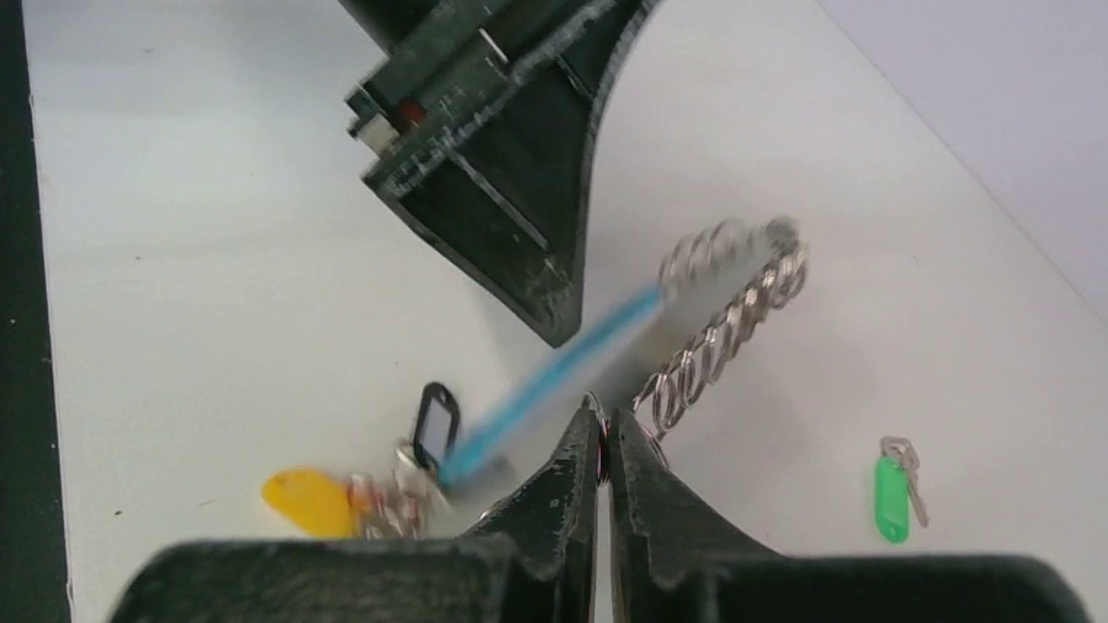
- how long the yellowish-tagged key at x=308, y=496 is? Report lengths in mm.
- That's around 38 millimetres.
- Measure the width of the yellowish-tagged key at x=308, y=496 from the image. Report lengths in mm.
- About 20 millimetres.
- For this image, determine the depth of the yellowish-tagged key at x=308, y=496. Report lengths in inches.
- It's about 9.3 inches away.
